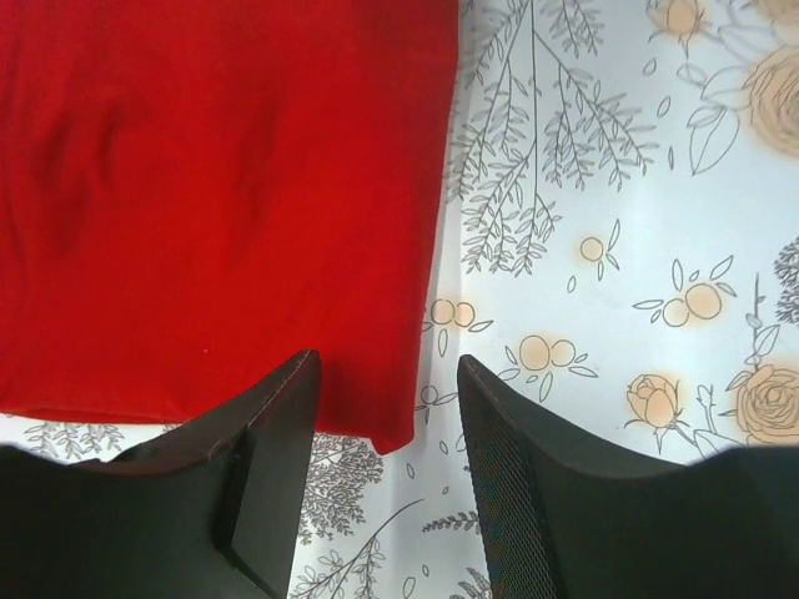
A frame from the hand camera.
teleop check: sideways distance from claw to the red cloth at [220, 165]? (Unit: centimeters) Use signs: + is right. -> -6.2
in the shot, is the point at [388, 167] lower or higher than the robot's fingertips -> higher
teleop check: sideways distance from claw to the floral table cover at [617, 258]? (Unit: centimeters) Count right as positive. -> 8.3
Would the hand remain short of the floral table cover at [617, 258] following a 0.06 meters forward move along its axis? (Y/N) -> N
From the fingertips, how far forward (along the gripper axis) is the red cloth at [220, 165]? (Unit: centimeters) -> 7.4
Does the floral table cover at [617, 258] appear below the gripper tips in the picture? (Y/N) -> N
